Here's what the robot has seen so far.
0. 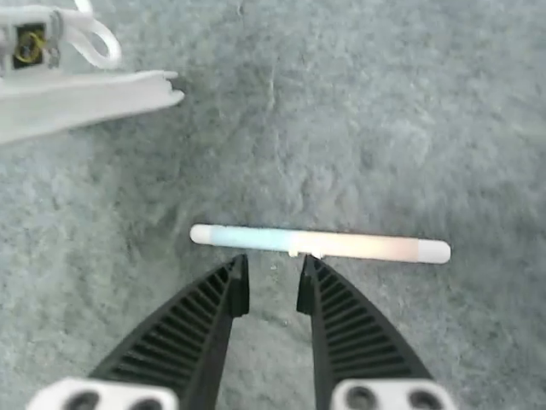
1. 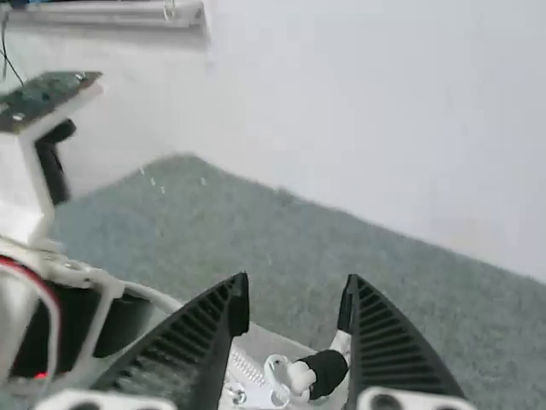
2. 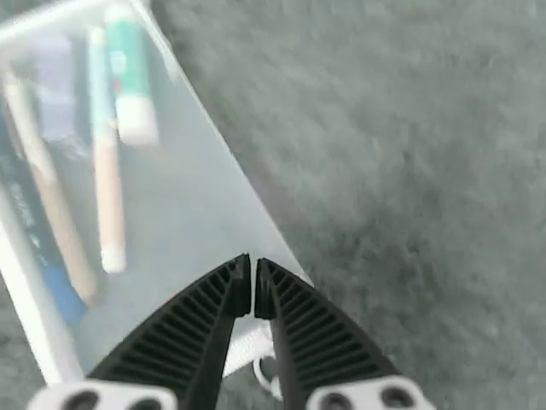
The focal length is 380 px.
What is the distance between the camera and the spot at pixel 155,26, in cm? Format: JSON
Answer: {"answer_cm": 24.0}
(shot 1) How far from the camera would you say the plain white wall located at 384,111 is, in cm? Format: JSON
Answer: {"answer_cm": 43.4}
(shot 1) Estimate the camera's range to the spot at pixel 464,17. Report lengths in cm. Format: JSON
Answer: {"answer_cm": 34.6}
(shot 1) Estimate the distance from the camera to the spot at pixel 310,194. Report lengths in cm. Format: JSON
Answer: {"answer_cm": 55.5}
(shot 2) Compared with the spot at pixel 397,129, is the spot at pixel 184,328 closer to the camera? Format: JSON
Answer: {"answer": true}
